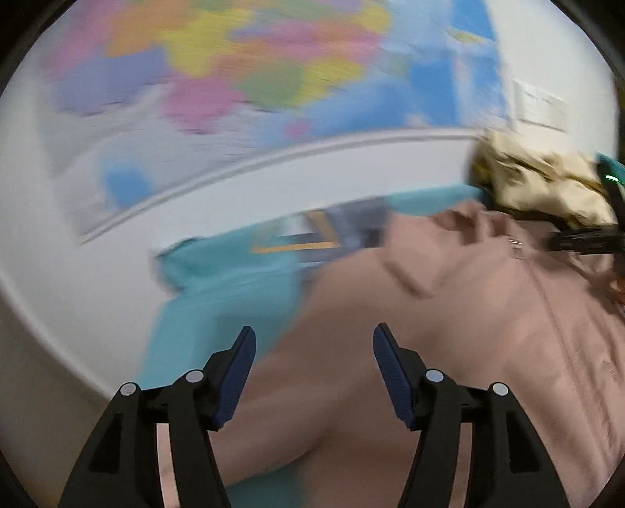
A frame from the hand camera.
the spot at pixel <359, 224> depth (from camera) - 15.4 in
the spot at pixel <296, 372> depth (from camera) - 7.9 in
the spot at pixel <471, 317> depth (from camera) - 8.0 in
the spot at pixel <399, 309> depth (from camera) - 8.7 in
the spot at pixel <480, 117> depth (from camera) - 11.3 in
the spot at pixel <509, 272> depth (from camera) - 9.0 in
